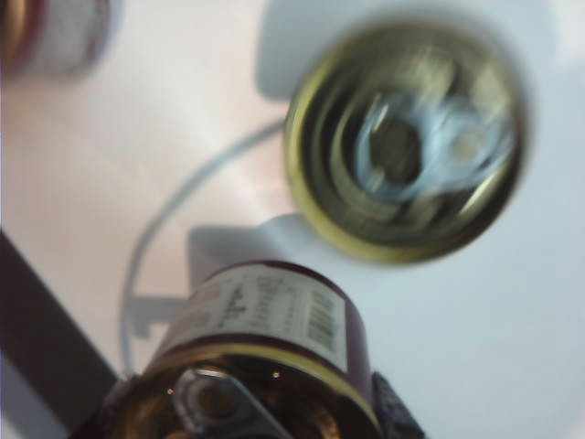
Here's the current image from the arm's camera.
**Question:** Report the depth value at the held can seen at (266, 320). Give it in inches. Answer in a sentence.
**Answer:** The estimated depth of the held can seen at (266, 320) from the camera is 3.5 in.

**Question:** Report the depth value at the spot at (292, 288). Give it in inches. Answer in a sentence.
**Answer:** The estimated depth of the spot at (292, 288) from the camera is 3.9 in.

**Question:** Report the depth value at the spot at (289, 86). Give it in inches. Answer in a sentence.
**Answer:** The estimated depth of the spot at (289, 86) from the camera is 5.1 in.

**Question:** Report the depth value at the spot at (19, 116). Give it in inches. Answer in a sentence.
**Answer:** The estimated depth of the spot at (19, 116) from the camera is 5.6 in.

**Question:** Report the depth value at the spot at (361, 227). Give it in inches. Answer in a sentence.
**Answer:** The estimated depth of the spot at (361, 227) from the camera is 4.2 in.

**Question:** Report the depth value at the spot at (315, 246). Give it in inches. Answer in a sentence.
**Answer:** The estimated depth of the spot at (315, 246) from the camera is 5.7 in.

